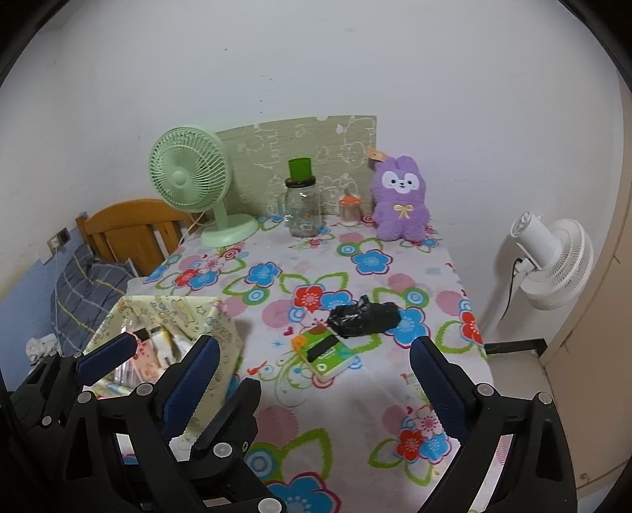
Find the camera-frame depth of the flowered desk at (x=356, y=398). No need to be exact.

About 26 cm.

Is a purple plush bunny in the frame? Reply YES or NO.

YES.

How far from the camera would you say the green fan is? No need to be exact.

About 45 cm.

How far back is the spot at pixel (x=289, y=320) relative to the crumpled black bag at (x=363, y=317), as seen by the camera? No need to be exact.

About 5 cm.

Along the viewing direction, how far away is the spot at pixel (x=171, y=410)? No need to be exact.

About 6 cm.

